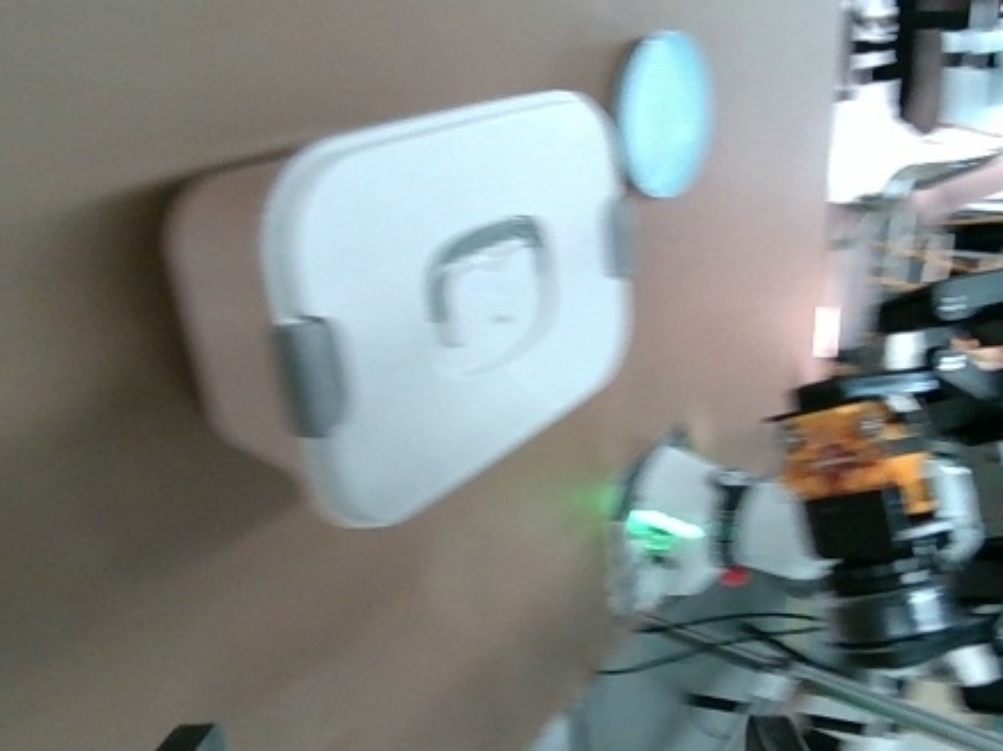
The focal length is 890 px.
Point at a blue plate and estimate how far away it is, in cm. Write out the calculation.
Pixel: (665, 90)
Edge pixels: (662, 33), (662, 195)
Apparent size = 195 − 33 = 162 px
True size ≈ 17.8 cm
Distance = focal length × true size ÷ apparent size = 890 × 17.8 ÷ 162 = 97.8 cm
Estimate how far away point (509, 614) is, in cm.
98.3
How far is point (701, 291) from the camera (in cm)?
122.3
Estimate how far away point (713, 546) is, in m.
1.128
